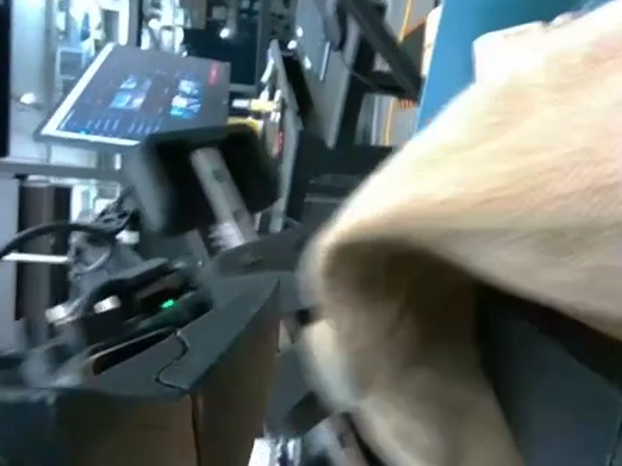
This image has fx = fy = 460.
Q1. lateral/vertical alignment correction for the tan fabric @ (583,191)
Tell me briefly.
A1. The move is 26 millimeters right and 37 millimeters up.

